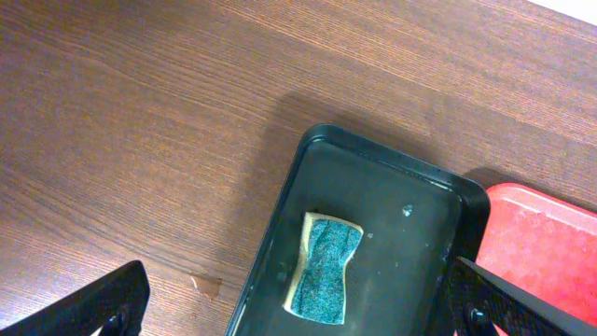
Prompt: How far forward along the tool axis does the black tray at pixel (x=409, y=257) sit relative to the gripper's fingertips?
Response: About 6.6 in

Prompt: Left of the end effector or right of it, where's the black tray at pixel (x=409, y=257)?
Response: Right

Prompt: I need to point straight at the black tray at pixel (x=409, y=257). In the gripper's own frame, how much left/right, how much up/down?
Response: 4.5 in right, 5.7 in down

